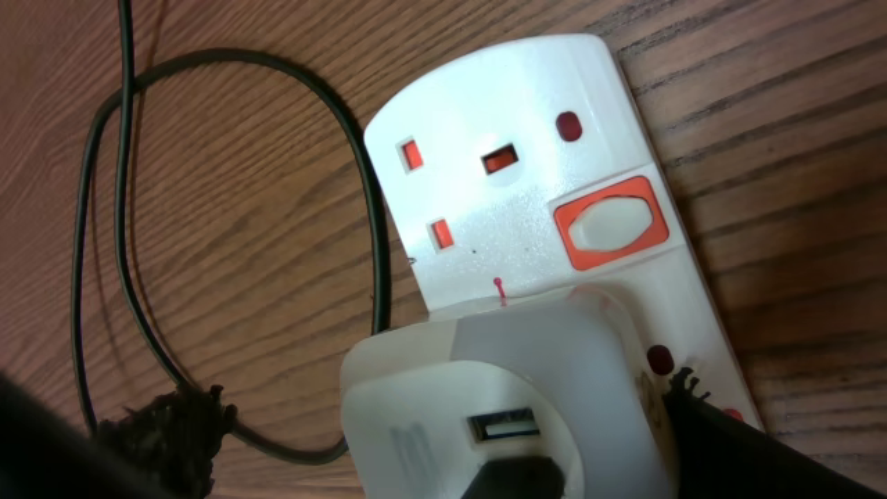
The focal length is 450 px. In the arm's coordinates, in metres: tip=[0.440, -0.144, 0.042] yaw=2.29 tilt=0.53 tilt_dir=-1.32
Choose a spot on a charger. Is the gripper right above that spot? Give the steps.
Charger: pixel (535, 358)
Going straight down, the gripper lands at: (438, 412)
Error right in the picture ≈ 0.021 m
Error up in the picture ≈ 0.018 m
Picture right, in the arm's axes = (cos(yaw), sin(yaw)) = (cos(2.29), sin(2.29)) = (-0.659, 0.752)
Picture up, in the arm's axes = (-sin(yaw), cos(yaw)) = (-0.752, -0.659)
Move = error right × picture right + error up × picture up = 0.021 × (-0.659, 0.752) + 0.018 × (-0.752, -0.659) = (-0.027, 0.004) m
Goal = tip + move = (0.440, -0.144) + (-0.027, 0.004) = (0.413, -0.140) m
Distance to move = √((-0.027)² + 0.004²) = 0.027 m
Lined up (within 0.02 m)? 0.027 ≥ 0.02, so no
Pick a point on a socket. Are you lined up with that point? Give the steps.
Socket: pixel (527, 96)
Going straight down, the gripper lands at: (438, 412)
Error right in the picture ≈ 0.008 m
Error up in the picture ≈ 0.066 m
Picture right, in the arm's axes = (cos(yaw), sin(yaw)) = (cos(2.29), sin(2.29)) = (-0.659, 0.752)
Picture up, in the arm's axes = (-sin(yaw), cos(yaw)) = (-0.752, -0.659)
Move = error right × picture right + error up × picture up = 0.008 × (-0.659, 0.752) + 0.066 × (-0.752, -0.659) = (-0.055, -0.037) m
Goal = tip + move = (0.440, -0.144) + (-0.055, -0.037) = (0.385, -0.181) m
Distance to move = √((-0.055)² + (-0.037)²) = 0.066 m
Lined up (within 0.02 m)? 0.066 ≥ 0.02, so no
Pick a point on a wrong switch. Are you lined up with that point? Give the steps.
Wrong switch: pixel (607, 228)
Going straight down, the gripper lands at: (438, 412)
Error right in the picture ≈ 0.027 m
Error up in the picture ≈ 0.037 m
Picture right, in the arm's axes = (cos(yaw), sin(yaw)) = (cos(2.29), sin(2.29)) = (-0.659, 0.752)
Picture up, in the arm's axes = (-sin(yaw), cos(yaw)) = (-0.752, -0.659)
Move = error right × picture right + error up × picture up = 0.027 × (-0.659, 0.752) + 0.037 × (-0.752, -0.659) = (-0.046, -0.004) m
Goal = tip + move = (0.440, -0.144) + (-0.046, -0.004) = (0.394, -0.148) m
Distance to move = √((-0.046)² + (-0.004)²) = 0.046 m
Lined up (within 0.02 m)? 0.046 ≥ 0.02, so no
